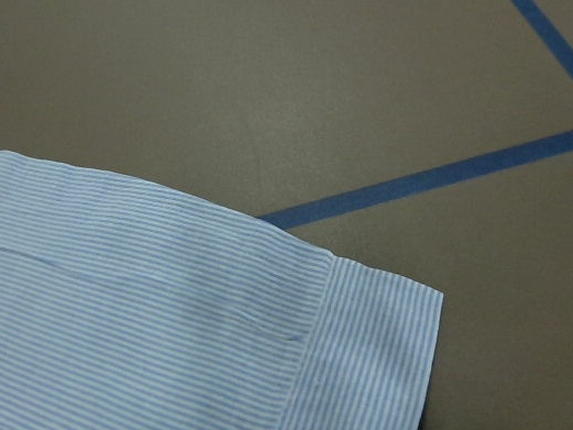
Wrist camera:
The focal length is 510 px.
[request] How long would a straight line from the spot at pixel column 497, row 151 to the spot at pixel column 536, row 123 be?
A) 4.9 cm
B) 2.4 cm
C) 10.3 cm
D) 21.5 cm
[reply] B)
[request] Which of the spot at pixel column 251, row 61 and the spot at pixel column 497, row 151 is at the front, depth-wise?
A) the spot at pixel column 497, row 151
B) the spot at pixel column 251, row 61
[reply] A)
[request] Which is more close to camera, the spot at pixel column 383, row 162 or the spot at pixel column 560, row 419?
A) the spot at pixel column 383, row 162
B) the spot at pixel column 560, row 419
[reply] B)
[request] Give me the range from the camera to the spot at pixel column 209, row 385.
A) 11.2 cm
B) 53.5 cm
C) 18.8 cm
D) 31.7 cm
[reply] C)
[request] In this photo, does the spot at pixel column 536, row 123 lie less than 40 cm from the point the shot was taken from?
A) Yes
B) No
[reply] A)
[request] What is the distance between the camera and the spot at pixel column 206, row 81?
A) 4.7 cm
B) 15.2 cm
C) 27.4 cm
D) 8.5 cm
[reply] C)
